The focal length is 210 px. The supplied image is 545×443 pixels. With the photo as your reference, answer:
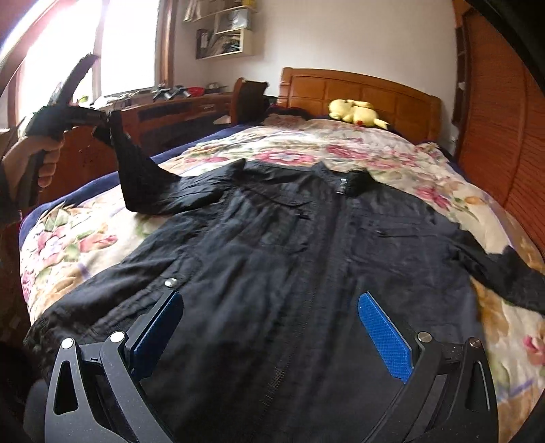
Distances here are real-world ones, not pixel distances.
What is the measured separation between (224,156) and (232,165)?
0.296 m

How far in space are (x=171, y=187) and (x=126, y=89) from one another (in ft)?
5.356

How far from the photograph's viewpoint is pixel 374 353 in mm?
157

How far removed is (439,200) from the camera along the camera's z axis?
0.491m

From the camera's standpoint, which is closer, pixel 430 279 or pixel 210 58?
pixel 430 279

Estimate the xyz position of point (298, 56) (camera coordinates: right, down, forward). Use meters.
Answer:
(0.256, -1.636, 1.415)

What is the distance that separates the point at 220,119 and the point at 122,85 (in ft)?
3.188

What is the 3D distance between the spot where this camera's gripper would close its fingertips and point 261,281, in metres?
0.104

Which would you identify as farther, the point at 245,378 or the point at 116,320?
the point at 116,320

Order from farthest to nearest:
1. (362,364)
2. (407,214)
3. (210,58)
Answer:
1. (210,58)
2. (407,214)
3. (362,364)

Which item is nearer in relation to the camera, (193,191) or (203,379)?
(203,379)

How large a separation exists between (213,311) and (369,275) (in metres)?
0.195

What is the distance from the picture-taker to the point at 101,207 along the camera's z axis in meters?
0.407

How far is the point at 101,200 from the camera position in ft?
1.431

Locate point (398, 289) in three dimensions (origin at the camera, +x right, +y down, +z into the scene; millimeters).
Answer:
(164, 73, 228)

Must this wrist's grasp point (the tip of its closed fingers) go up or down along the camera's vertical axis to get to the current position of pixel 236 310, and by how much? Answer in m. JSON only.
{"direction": "down", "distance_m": 0.040}

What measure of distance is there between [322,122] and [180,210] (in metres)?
1.362

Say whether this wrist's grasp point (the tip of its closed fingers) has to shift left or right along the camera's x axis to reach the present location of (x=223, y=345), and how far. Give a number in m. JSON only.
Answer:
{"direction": "left", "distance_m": 0.041}

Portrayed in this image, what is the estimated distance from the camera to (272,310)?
198 mm

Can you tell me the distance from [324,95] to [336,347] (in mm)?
1877

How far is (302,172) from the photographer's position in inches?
19.79

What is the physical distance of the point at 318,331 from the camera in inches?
7.13

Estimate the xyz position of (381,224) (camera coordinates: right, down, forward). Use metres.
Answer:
(0.207, -0.015, 0.354)

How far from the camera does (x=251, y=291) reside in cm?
21.6

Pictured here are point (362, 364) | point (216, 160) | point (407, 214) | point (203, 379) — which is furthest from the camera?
point (216, 160)

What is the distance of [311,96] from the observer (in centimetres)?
152.0

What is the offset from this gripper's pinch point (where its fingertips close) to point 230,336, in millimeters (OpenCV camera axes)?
(-36, 54, 34)
